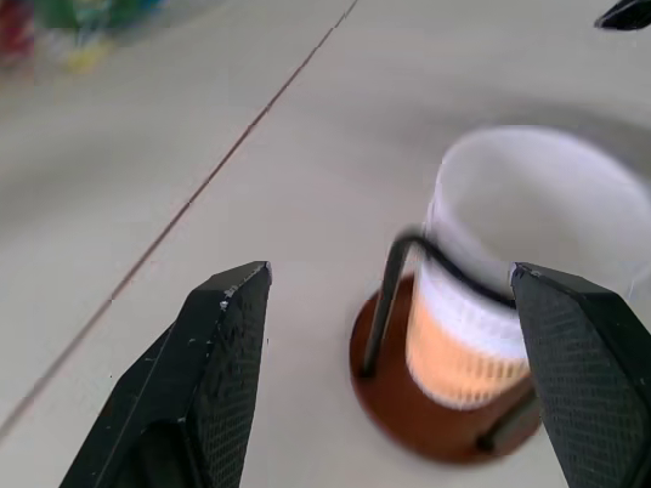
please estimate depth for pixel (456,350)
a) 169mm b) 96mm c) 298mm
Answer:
a
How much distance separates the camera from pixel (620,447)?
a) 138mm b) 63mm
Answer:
b
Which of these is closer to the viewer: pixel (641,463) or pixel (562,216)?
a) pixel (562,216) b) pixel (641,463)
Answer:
b
